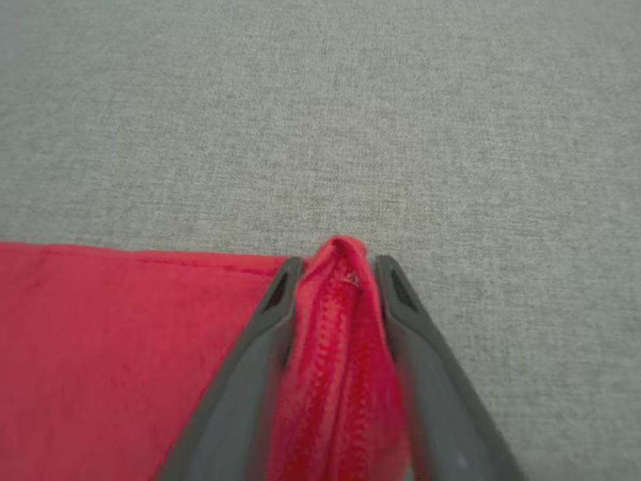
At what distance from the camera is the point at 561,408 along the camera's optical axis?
0.090 metres

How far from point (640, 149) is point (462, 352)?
4.44 inches

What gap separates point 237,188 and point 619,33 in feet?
0.658

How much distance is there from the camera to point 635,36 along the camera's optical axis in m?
0.152

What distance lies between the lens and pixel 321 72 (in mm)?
138

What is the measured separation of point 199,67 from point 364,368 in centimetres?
13.6

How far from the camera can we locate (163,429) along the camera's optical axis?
0.296 ft

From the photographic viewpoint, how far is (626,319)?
0.098 meters

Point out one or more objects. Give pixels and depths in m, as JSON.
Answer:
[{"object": "puckered red hem", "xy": [336, 321], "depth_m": 0.098}]

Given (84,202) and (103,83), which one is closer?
(84,202)

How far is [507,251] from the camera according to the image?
107mm

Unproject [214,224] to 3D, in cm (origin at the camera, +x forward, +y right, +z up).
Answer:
(11.0, -3.5, 0.5)

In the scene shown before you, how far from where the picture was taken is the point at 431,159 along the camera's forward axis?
0.394ft

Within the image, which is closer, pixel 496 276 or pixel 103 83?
pixel 496 276

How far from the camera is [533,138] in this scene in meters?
0.124

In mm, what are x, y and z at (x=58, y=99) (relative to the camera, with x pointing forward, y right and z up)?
(133, -108, 58)

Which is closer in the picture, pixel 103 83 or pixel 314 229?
pixel 314 229

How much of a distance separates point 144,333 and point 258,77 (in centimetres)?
10.6
